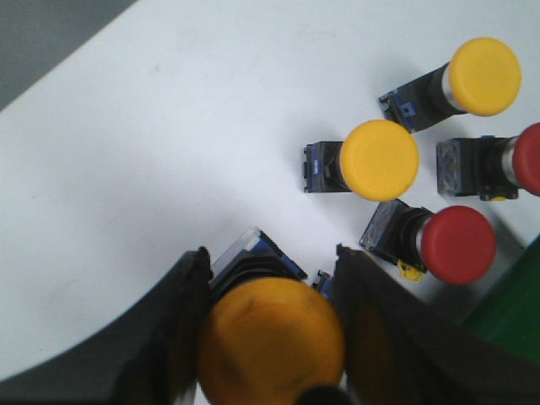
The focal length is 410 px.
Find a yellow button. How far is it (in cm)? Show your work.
Location: (380, 151)
Endpoints: (379, 120), (379, 200)
Size in the image = 200 − 120 = 80 px
Actual size ≈ 3.7 cm
Depth = focal length × actual size / size in the image = 410 × 3.7 / 80 = 19.0 cm
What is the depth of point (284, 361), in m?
0.099
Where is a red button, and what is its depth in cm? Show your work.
Location: (458, 248)
Endpoints: (458, 206), (458, 283)
Size in the image = 283 − 206 = 77 px
Actual size ≈ 3.7 cm
Depth = focal length × actual size / size in the image = 410 × 3.7 / 77 = 19.7 cm
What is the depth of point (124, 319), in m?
0.083
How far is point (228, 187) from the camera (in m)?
0.252
